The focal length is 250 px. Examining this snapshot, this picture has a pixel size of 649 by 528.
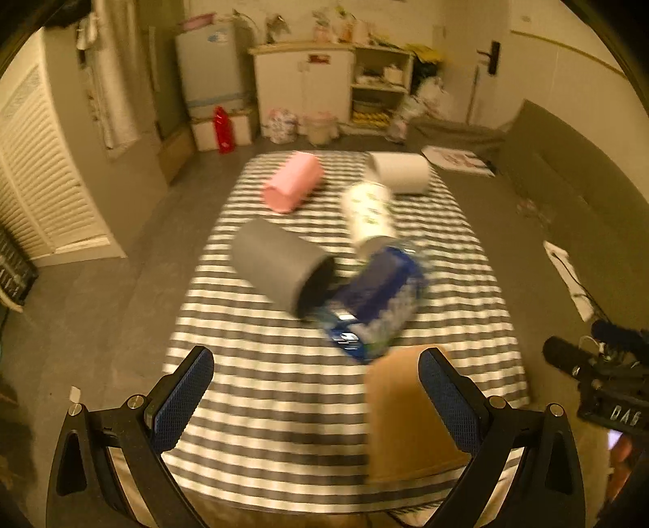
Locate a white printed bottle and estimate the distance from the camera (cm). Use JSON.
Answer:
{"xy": [369, 211], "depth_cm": 26.7}

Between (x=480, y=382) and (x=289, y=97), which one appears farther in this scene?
(x=289, y=97)

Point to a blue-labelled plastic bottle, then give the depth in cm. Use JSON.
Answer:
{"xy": [377, 300], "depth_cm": 18.9}

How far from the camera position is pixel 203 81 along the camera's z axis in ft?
4.11

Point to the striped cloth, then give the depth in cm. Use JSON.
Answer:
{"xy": [283, 398], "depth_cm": 20.0}

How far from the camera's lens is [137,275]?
937 millimetres

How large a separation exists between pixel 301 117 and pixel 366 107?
54.6 centimetres

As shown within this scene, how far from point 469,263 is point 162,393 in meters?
0.35

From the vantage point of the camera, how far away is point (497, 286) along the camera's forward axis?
0.27 meters

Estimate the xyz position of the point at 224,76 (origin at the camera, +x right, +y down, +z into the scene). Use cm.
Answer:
(-64.7, -143.0, 125.5)

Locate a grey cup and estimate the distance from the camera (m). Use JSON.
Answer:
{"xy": [280, 264], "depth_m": 0.213}

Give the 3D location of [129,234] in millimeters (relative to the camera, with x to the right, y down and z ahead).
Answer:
(-963, -224, 1017)

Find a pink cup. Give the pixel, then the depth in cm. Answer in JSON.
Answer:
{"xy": [292, 182], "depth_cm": 32.8}

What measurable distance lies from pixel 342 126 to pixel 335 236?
1829 millimetres

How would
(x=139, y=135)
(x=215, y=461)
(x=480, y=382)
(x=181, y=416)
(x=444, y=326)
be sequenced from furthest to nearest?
(x=139, y=135) > (x=444, y=326) > (x=480, y=382) > (x=215, y=461) > (x=181, y=416)

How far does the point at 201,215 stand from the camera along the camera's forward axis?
3.869ft

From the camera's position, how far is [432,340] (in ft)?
0.76

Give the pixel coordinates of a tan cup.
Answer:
(405, 414)

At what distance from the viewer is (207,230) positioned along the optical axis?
109.8 centimetres

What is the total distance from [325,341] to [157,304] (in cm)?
88.3

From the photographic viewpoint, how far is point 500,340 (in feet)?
0.72

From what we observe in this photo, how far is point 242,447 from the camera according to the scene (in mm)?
170

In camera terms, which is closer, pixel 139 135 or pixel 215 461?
pixel 215 461
